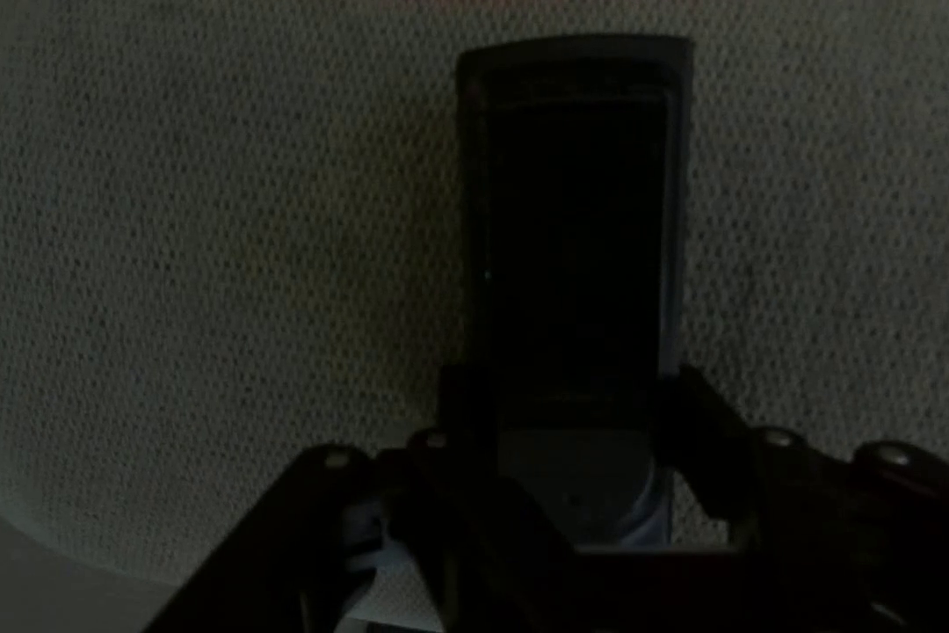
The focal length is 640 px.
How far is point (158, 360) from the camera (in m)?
0.180
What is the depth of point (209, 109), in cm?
17.1
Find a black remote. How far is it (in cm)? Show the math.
Position in the image: (577, 256)
Edge pixels: (466, 285), (681, 294)
Span in the image = sqrt((681 - 466)^2 + (294 - 285)^2) = 215 px
Physical span ≈ 5.0 cm
Depth = focal length * physical span / span in the image = 640 * 5.0 / 215 = 14.9 cm
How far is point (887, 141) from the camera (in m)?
0.159
